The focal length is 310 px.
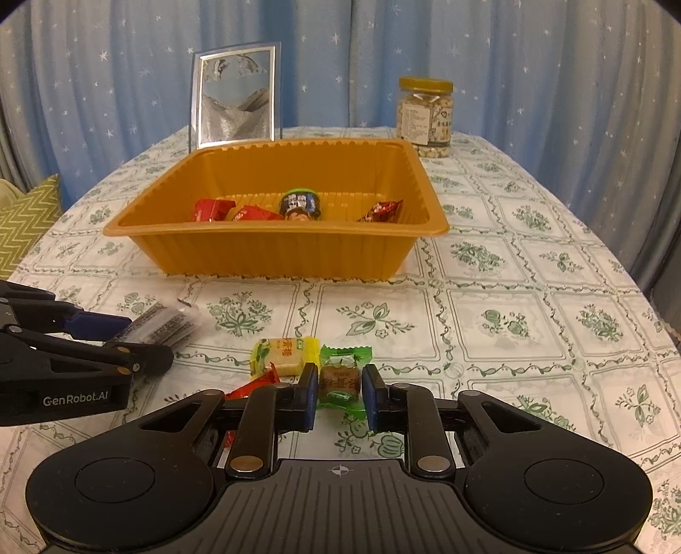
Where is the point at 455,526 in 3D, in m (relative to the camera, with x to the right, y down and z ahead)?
(0.019, 0.039, 0.037)

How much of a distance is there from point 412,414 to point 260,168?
0.36 meters

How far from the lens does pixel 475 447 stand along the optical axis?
0.07m

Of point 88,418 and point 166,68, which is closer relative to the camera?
point 88,418

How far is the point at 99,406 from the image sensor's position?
0.321ft

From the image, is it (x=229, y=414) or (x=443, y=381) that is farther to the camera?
(x=443, y=381)

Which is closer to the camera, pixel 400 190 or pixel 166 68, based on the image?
pixel 400 190

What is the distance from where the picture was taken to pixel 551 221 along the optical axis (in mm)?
343

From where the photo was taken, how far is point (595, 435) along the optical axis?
0.439 feet

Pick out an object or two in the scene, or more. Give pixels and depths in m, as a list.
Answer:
- orange plastic tray (277, 252): 0.233 m
- yellow-wrapped candy (283, 354): 0.181 m
- yellow-lidded jar (425, 117): 0.466 m
- green-wrapped candy (341, 380): 0.134 m

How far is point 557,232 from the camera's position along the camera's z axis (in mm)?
327

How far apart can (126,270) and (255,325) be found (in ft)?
0.56

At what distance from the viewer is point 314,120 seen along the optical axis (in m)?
0.71

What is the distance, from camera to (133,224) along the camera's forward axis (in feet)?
0.79

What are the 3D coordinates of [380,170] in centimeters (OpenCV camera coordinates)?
(4.7, -12.7, 36.3)

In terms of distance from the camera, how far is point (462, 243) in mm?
301

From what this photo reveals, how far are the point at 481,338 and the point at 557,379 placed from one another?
0.07 metres

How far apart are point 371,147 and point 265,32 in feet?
1.90
